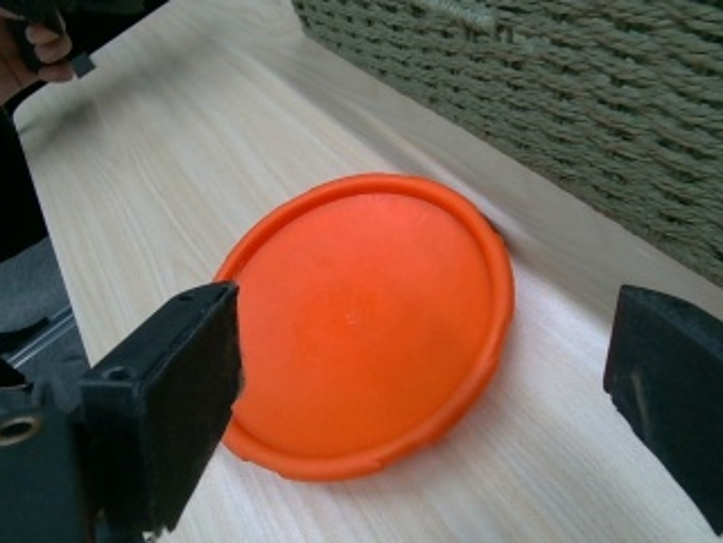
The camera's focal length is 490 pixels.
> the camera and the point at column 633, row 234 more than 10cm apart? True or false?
true
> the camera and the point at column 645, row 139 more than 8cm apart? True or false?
true
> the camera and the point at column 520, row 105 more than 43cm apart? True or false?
false
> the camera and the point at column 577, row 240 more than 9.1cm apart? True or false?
true
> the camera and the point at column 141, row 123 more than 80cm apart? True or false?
false
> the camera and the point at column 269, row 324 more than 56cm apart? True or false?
false
